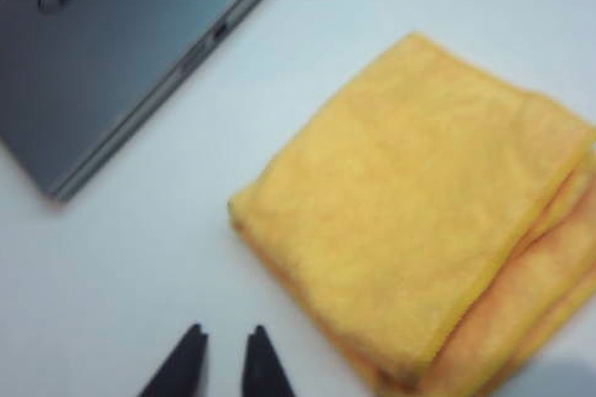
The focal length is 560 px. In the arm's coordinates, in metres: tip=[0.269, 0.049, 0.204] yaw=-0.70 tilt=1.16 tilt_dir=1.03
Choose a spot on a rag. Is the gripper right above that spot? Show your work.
Rag: at (442, 230)
Where the gripper would land: below the image
Gap right in the image ~ 0.027 m
Gap up in the image ~ 0.084 m
Image right, in the arm's axes = (cos(yaw), sin(yaw)) = (cos(-0.70), sin(-0.70)) = (0.765, -0.644)
Image up, in the arm's axes = (-sin(yaw), cos(yaw)) = (0.644, 0.765)
Move = gap right * image right + gap up * image up = 0.027 * (0.765, -0.644) + 0.084 * (0.644, 0.765) = (0.075, 0.047) m
Goal = tip + move = (0.269, 0.049) + (0.075, 0.047) = (0.344, 0.096) m
Length of the move = sqrt(0.075**2 + 0.047**2) = 0.089 m
Lined up (within 0.02 m)? 0.089 >= 0.02, so no
